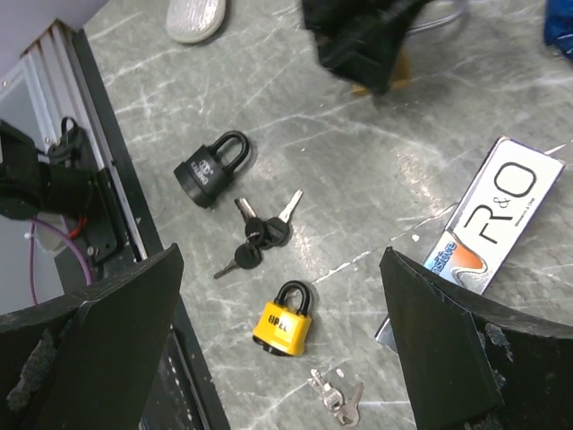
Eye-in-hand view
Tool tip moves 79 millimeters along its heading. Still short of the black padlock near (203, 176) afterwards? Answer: Yes
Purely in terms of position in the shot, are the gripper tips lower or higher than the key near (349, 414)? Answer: Higher
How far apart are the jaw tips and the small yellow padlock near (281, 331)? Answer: Around 193 millimeters
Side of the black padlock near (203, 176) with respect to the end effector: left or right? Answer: Left
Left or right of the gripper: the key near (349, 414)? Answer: Right
